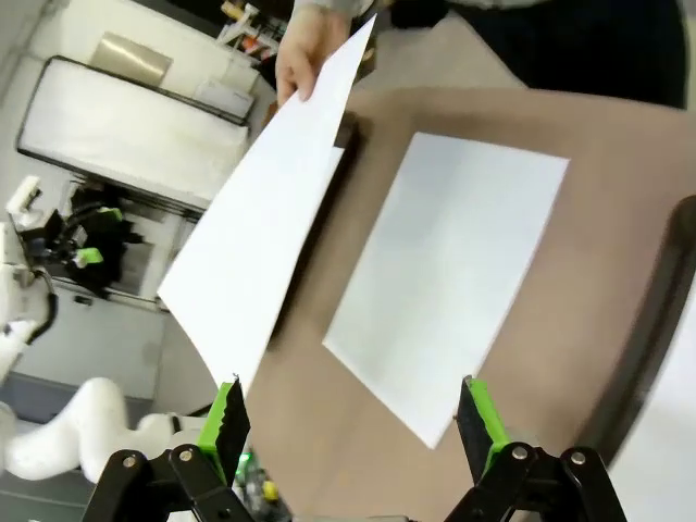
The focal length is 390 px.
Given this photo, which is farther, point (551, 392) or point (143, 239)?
point (143, 239)

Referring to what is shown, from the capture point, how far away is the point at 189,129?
348.5 cm

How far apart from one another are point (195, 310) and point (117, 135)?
12.473 feet

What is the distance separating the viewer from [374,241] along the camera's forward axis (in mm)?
476

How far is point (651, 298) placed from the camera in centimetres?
20.9

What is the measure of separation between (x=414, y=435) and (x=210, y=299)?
234 millimetres

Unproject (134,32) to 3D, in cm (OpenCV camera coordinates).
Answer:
(-218.4, -246.0, 303.2)

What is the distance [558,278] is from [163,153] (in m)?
3.909

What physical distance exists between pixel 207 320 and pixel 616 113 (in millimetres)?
412

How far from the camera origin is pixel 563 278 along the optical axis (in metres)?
0.287

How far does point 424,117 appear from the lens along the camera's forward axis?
46.1cm

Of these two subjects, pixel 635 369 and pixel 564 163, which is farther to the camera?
pixel 564 163

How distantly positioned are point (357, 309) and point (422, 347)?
0.112 metres

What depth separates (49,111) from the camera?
2811 millimetres

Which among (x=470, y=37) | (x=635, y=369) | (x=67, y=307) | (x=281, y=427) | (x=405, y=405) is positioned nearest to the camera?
(x=635, y=369)

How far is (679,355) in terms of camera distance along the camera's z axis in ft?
0.640

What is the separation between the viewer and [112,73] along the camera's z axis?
303.2 cm

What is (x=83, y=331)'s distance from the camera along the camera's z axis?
3850 millimetres

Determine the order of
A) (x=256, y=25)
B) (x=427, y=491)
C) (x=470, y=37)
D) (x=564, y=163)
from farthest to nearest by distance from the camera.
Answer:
1. (x=256, y=25)
2. (x=470, y=37)
3. (x=427, y=491)
4. (x=564, y=163)

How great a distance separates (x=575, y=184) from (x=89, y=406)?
2.918 ft

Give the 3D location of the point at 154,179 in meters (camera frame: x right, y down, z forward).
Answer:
(-1.842, -0.891, 3.354)

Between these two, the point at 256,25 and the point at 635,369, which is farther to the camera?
the point at 256,25

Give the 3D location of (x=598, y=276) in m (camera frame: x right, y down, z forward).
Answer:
(0.195, 0.002, 0.264)
